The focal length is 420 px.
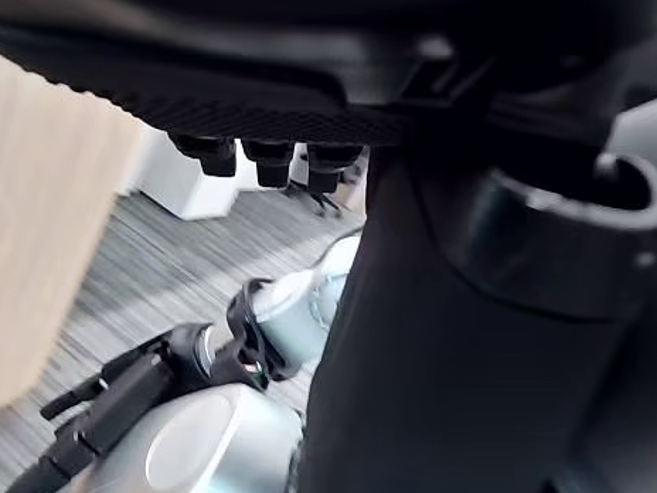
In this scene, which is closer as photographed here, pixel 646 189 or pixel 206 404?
pixel 646 189

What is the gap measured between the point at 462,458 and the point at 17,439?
3.424 ft

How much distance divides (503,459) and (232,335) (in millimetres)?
281

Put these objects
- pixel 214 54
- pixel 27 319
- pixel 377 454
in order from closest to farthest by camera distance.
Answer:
pixel 214 54 < pixel 377 454 < pixel 27 319

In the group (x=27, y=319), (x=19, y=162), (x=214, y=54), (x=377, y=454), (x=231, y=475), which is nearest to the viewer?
(x=214, y=54)

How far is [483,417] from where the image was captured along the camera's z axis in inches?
2.69

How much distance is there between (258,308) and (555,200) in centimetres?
29.4

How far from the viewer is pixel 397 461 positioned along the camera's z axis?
7.6 cm

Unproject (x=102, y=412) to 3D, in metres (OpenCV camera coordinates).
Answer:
(-0.158, 0.116, 0.290)

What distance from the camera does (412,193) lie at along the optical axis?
0.210ft

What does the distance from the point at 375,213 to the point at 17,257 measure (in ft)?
2.435

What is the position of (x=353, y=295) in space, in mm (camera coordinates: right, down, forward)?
(4, 9, 80)

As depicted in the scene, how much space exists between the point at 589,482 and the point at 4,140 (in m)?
0.629

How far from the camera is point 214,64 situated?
0.053 metres

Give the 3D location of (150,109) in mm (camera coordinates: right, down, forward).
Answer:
(-29, -22, 65)

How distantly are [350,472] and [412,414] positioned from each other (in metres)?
0.018

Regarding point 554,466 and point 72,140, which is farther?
point 72,140

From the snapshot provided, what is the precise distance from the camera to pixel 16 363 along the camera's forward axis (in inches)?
30.98

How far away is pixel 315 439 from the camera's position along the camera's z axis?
0.096m

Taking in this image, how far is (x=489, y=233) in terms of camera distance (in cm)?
5.8

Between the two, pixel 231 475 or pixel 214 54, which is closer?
pixel 214 54

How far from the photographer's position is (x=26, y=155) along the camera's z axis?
1.741 ft

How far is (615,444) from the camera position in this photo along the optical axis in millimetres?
79
